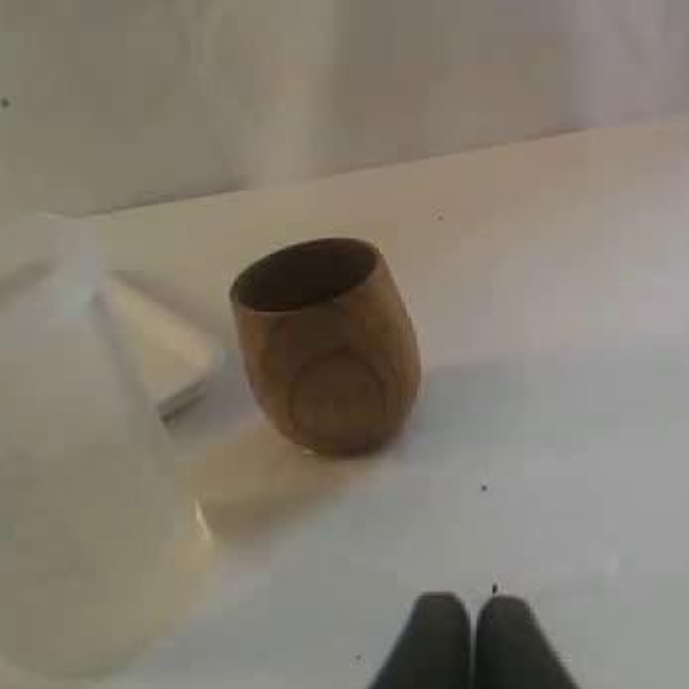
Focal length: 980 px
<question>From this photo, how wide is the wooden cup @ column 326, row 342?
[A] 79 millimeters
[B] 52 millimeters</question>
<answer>A</answer>
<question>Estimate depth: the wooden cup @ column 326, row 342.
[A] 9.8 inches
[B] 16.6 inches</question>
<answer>B</answer>
